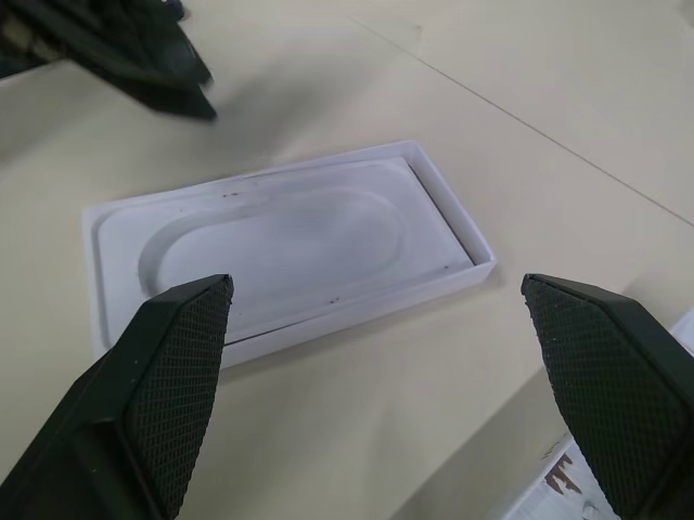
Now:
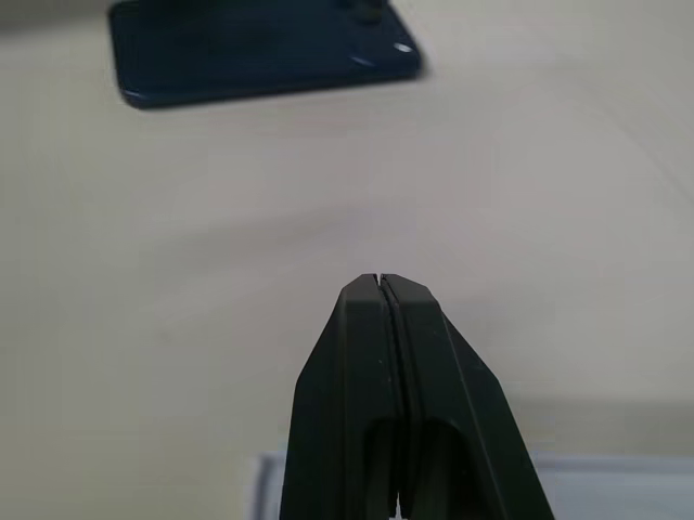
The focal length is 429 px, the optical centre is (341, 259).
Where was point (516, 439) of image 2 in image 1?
on the gripper
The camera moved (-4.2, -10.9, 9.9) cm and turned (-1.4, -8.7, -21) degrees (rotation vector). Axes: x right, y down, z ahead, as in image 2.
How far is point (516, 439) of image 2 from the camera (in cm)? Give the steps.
Same point in image 1: it moves with the camera, so can't triangulate
Depth: about 5.9 cm
